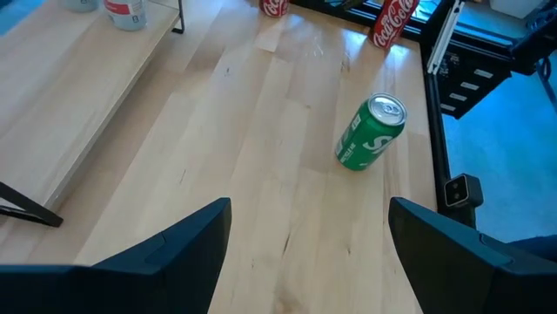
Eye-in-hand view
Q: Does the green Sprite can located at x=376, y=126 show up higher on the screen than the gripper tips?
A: yep
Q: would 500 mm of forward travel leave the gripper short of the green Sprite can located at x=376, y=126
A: nope
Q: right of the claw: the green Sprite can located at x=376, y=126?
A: yep
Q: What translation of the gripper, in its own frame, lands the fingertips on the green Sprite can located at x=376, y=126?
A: right: 112 mm, down: 28 mm, forward: 260 mm
